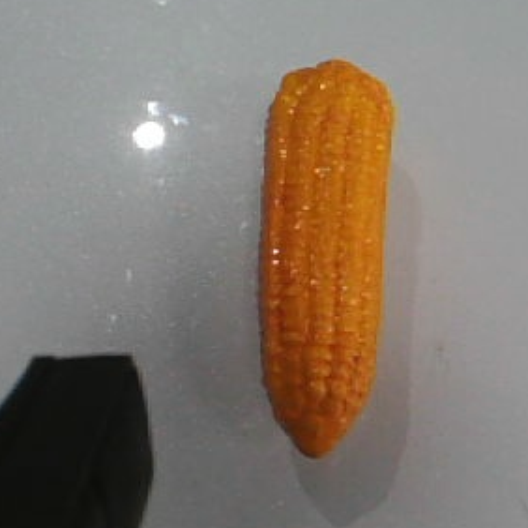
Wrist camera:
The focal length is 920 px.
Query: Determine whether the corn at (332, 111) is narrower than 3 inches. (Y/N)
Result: Y
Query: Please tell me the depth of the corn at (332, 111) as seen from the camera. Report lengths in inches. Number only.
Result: 12.5
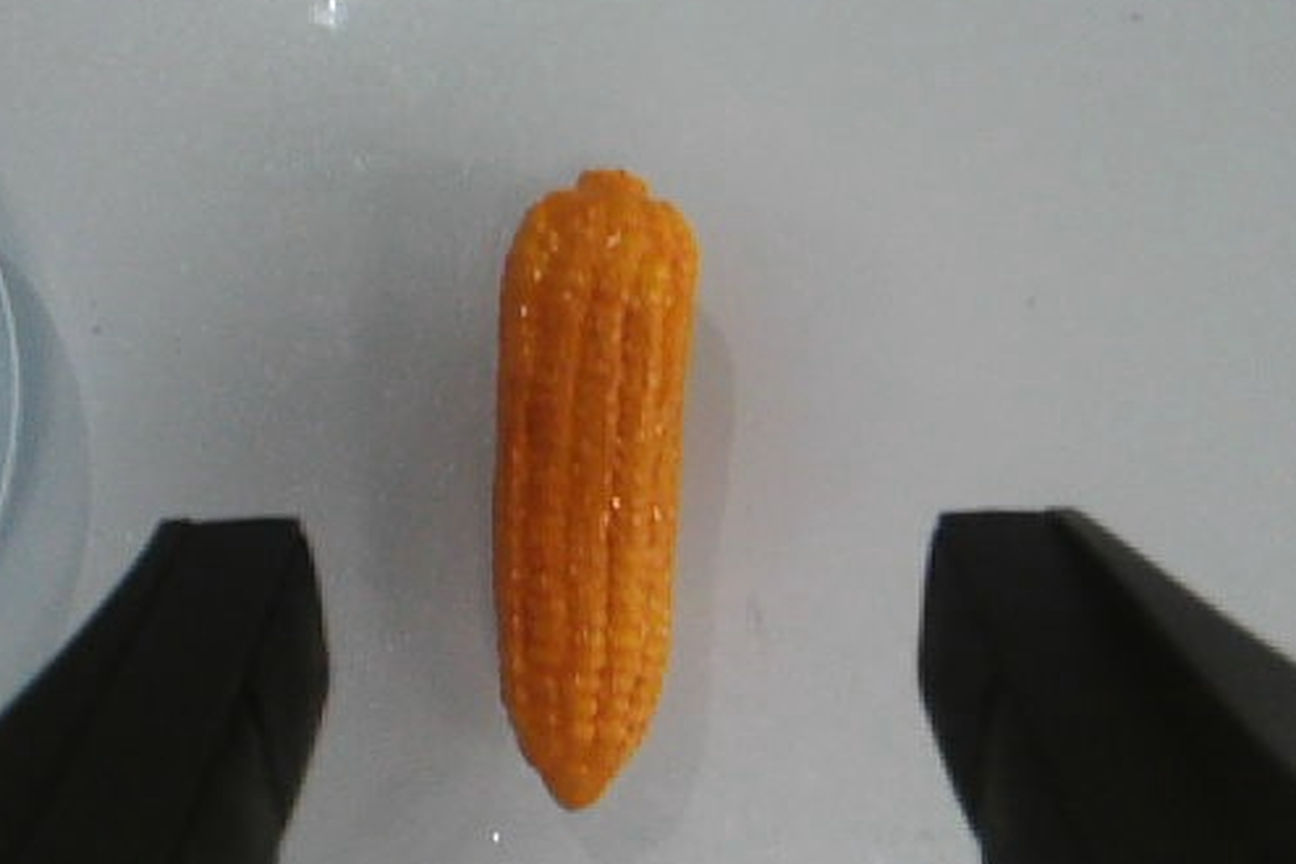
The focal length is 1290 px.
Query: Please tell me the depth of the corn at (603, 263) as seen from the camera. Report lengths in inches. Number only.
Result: 11.3
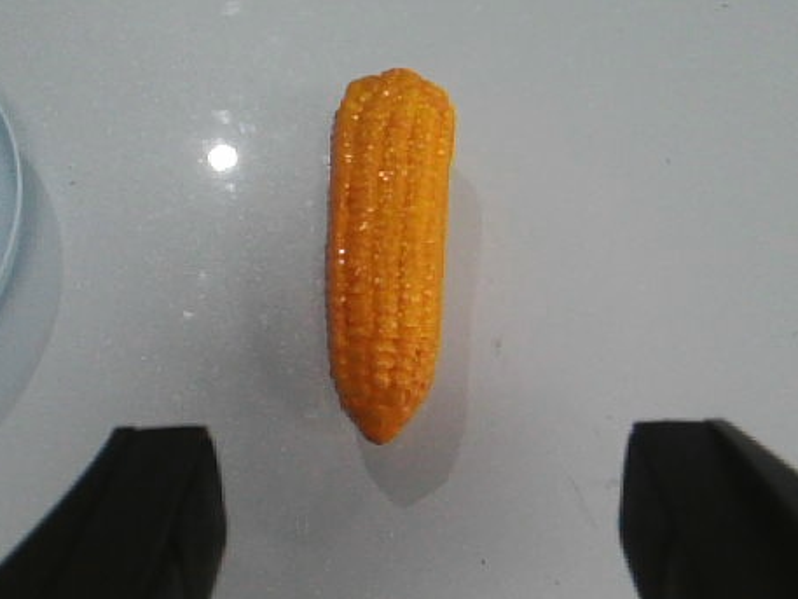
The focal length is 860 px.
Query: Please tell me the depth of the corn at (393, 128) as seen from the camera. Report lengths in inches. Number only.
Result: 12.0
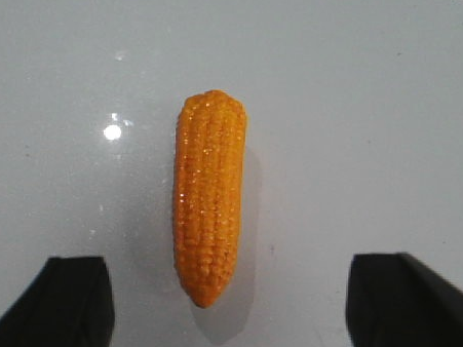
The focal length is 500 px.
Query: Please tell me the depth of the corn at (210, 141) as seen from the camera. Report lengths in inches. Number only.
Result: 12.2
